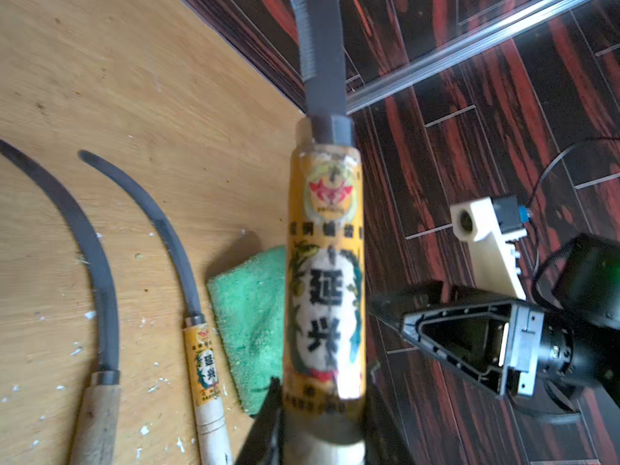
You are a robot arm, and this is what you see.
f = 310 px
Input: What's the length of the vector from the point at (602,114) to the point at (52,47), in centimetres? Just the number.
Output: 84.1
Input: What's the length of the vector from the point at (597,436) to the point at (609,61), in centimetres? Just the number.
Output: 66.1
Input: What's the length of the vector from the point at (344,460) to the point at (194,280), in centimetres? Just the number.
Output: 27.3
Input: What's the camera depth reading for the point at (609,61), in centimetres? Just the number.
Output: 58.2
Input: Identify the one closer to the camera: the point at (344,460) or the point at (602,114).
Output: point at (344,460)
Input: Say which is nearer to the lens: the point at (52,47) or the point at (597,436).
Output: point at (52,47)
